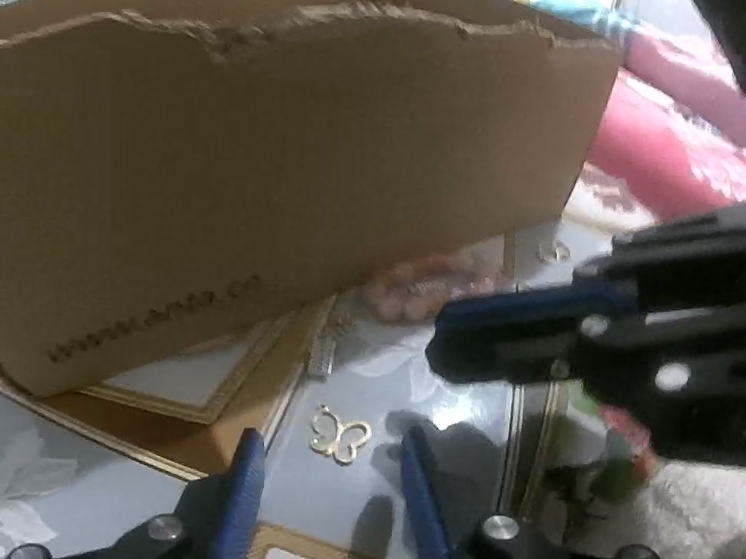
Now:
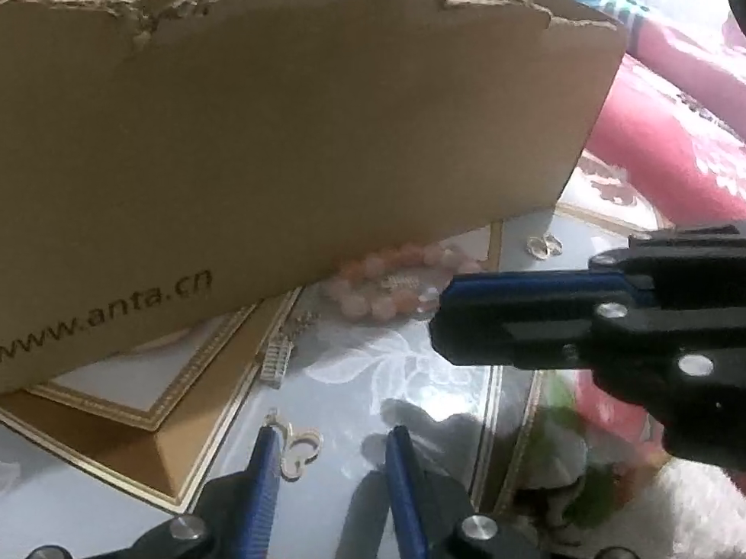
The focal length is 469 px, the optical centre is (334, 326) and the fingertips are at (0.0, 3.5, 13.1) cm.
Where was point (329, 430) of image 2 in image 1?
[375, 418]
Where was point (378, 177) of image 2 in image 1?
[409, 191]
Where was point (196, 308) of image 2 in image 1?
[246, 311]
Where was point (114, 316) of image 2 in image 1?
[169, 317]
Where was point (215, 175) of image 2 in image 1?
[270, 187]
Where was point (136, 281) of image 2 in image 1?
[191, 285]
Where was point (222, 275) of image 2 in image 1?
[270, 280]
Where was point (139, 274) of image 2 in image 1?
[194, 278]
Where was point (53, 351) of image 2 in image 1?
[109, 351]
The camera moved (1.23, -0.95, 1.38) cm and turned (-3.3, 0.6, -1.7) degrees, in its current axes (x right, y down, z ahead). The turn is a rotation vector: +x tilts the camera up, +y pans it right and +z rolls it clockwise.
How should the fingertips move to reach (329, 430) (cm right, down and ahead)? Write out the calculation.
Same point in image 1: (375, 418)
Lens distortion: small
With the camera's turn undone = (375, 418) rotated by (3.3, -0.6, 1.7) degrees = (367, 391)
Disparity in y = 391 - 430 = -39 px
Pixels from centre = 391 - 326 = 65 px
Depth = (focal length * move down - pixels from centre * move ahead) / disparity = (469 * (-0.95) - 65 * 1.38) / (-39) = (-445.55 - 89.7) / (-39) = -535.25 / (-39) = 13.7 cm
Right of the camera = (x - centre x) * depth / focal length = (329 - 334) * 13.7 / 469 = -0.1 cm
Down from the camera = (y - centre y) * depth / focal length = (430 - 326) * 13.7 / 469 = 3.0 cm
Offset = (right, down, depth) - fingertips = (-0.1, 3.0, 13.7) - (0.0, 3.5, 13.1) = (-0.1, -0.5, 0.6) cm
Is that point where the fingertips would close? maybe
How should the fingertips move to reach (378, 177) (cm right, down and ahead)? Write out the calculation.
Same point in image 1: (409, 191)
Lens distortion: small
With the camera's turn undone = (409, 191) rotated by (3.3, -0.6, 1.7) degrees = (410, 164)
Disparity in x = 410 - 378 = 32 px
Pixels from centre = 410 - 334 = 76 px
Depth = (focal length * move right - pixels from centre * move ahead) / disparity = (469 * 1.23 - 76 * 1.38) / 32 = (576.87 - 104.88) / 32 = 471.99 / 32 = 14.7 cm
Right of the camera ≈ 1.5 cm
Down from the camera ≈ -4.9 cm
Offset = (right, down, depth) - fingertips = (1.5, -4.9, 14.7) - (0.0, 3.5, 13.1) = (1.5, -8.4, 1.6) cm
Is that point where the fingertips would close? no
